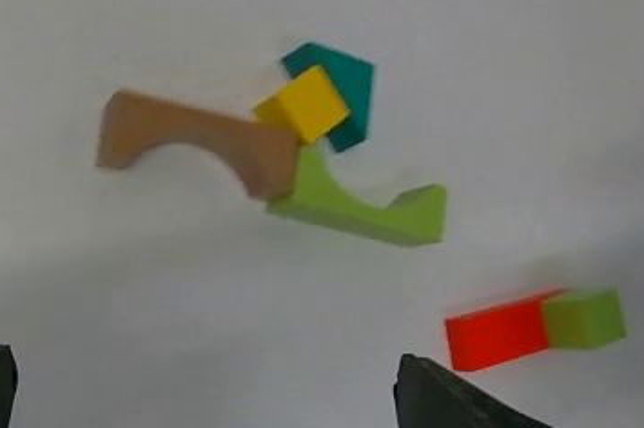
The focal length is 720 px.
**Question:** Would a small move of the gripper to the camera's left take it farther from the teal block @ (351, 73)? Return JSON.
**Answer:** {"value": "yes"}

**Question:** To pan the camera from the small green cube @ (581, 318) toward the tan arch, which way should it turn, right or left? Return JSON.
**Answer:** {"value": "left"}

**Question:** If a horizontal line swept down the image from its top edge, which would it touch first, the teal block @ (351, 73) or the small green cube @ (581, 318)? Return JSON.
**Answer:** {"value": "the teal block"}

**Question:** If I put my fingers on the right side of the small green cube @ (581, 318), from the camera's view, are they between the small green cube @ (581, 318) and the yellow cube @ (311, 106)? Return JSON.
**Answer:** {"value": "no"}

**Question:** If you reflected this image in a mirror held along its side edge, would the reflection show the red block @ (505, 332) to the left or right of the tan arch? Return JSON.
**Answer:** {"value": "left"}

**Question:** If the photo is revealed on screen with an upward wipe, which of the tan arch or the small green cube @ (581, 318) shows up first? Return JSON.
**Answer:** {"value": "the small green cube"}

